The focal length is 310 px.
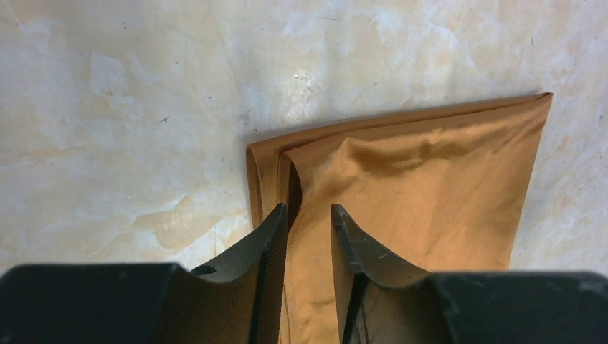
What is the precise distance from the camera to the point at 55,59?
12.2 centimetres

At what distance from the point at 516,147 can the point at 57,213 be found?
1.036ft

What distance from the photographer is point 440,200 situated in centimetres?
24.5

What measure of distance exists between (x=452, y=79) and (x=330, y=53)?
97 millimetres

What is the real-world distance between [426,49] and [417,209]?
11.5 centimetres

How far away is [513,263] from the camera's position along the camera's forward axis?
34.0 centimetres

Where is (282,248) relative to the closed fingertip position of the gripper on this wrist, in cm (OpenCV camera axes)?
(-1.0, 1.0, -3.0)

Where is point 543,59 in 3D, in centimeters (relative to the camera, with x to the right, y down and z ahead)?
(18.7, -9.0, 24.4)

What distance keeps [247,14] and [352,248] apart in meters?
0.118

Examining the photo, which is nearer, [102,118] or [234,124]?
[102,118]

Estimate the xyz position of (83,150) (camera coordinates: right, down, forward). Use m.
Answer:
(-0.100, -0.009, 0.136)

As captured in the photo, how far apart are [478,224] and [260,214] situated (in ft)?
0.681

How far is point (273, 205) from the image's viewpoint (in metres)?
0.180

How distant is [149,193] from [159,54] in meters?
0.067

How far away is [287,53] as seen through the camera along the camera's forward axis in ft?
0.522

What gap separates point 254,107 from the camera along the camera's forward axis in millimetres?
162

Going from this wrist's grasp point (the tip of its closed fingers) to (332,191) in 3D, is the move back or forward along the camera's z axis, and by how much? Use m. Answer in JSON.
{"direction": "forward", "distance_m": 0.042}

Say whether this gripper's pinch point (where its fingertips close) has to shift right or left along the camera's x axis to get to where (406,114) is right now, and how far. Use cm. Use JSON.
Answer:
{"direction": "right", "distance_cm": 6.3}

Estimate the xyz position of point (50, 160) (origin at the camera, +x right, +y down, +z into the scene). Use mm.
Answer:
(-112, -5, 132)

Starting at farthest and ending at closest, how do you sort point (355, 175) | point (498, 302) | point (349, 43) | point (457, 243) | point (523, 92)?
point (457, 243) → point (523, 92) → point (355, 175) → point (349, 43) → point (498, 302)

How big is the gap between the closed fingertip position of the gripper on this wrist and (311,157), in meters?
0.034

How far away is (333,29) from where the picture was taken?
0.540ft

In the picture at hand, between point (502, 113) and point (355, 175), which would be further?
point (502, 113)

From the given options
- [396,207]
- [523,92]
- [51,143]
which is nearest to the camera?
[51,143]

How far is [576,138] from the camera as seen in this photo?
0.307 meters

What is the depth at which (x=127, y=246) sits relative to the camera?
15.9cm

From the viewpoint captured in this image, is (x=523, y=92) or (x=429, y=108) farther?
(x=523, y=92)
